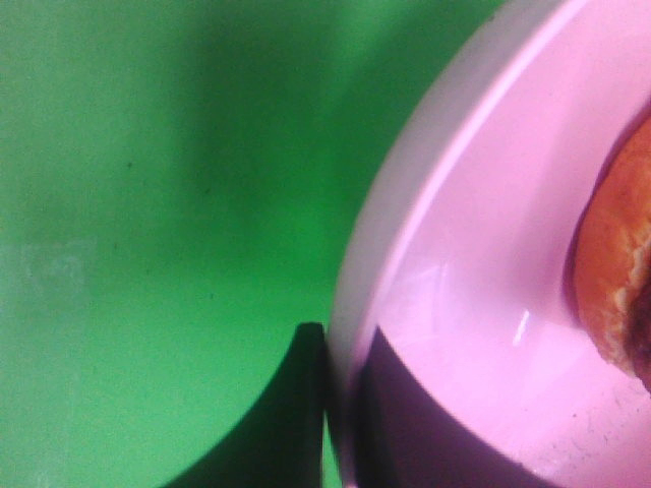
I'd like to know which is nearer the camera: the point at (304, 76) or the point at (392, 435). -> point at (392, 435)
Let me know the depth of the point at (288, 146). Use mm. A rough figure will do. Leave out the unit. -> 169
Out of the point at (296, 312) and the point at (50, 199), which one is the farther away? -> point at (296, 312)
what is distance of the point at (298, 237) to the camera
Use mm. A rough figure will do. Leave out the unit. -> 181
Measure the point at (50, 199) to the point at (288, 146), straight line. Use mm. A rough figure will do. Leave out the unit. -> 72
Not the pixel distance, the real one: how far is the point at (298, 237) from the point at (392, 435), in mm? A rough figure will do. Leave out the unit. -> 113
